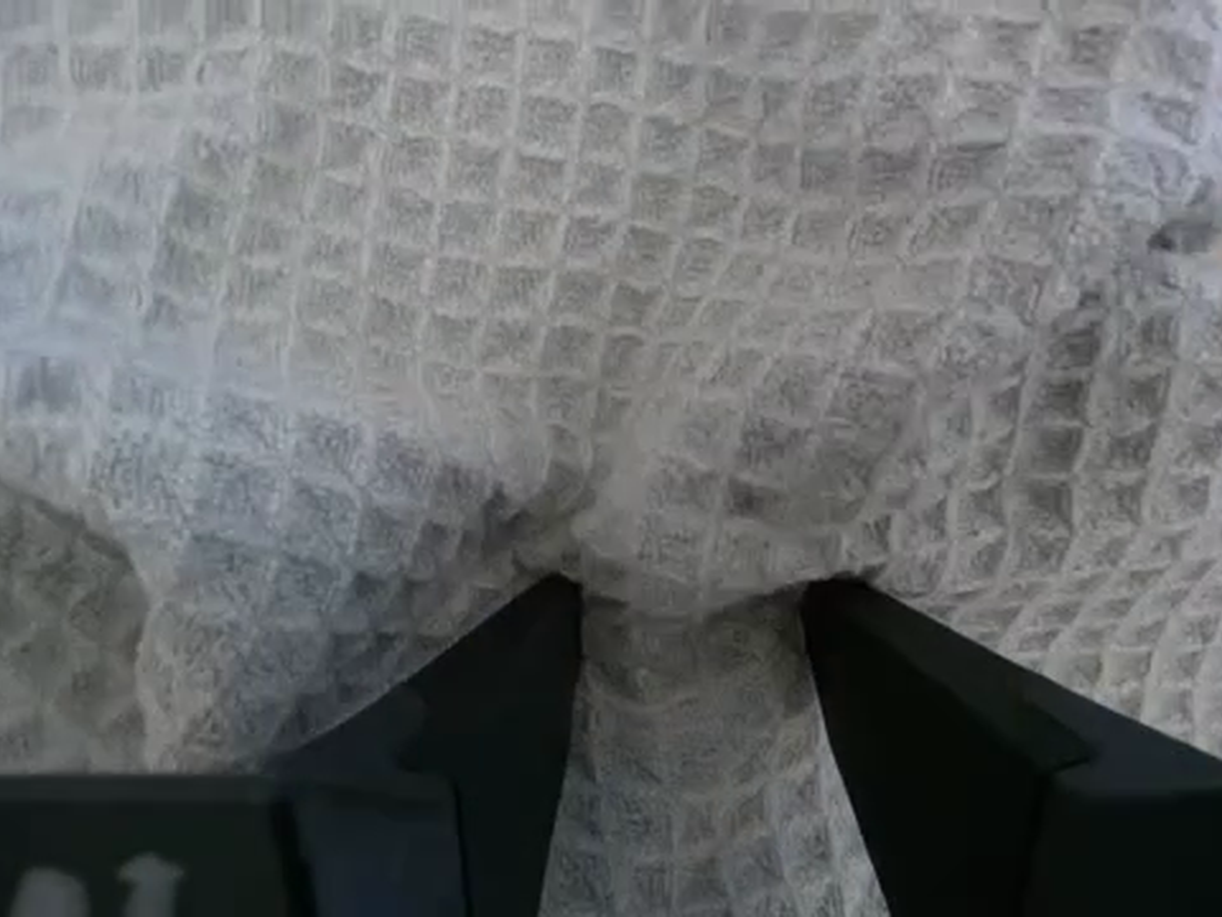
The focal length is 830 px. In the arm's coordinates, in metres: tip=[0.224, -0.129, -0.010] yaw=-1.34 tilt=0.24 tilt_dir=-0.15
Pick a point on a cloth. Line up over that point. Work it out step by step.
Cloth: at (337, 314)
Spot straight below the gripper: (684, 611)
Error right in the picture ≈ -0.043 m
Error up in the picture ≈ 0.039 m
Picture right, in the arm's axes = (cos(yaw), sin(yaw)) = (cos(-1.34), sin(-1.34)) = (0.229, -0.973)
Picture up, in the arm's axes = (-sin(yaw), cos(yaw)) = (0.973, 0.229)
Move = error right · picture right + error up · picture up = -0.043 · (0.229, -0.973) + 0.039 · (0.973, 0.229) = (0.028, 0.051) m
Goal = tip + move = (0.224, -0.129) + (0.028, 0.051) = (0.252, -0.078) m
Distance to move = √(0.028² + 0.051²) = 0.058 m
Lined up to begin with (within 0.02 m)? 0.058 ≥ 0.02, so no
